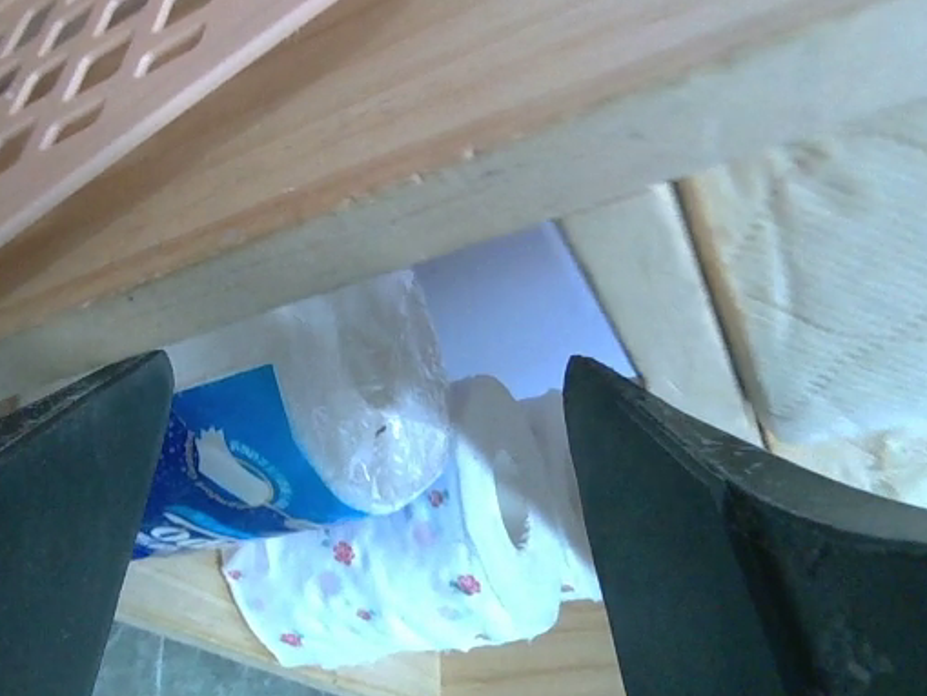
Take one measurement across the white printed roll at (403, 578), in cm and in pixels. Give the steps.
Actual size: about 14.3 cm
Edge pixels: (286, 665), (545, 474)
Apparent size = sqrt((545 - 286)^2 + (665 - 474)^2) = 322 px
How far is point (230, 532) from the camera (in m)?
0.215
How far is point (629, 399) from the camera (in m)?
0.110
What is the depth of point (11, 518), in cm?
9.5
